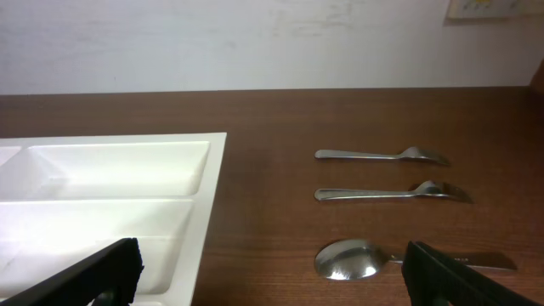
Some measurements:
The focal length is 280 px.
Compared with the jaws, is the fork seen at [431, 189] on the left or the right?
right

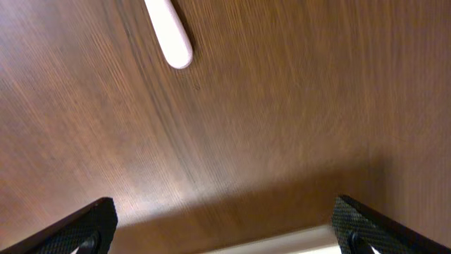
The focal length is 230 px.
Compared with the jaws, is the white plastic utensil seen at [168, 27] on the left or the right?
left

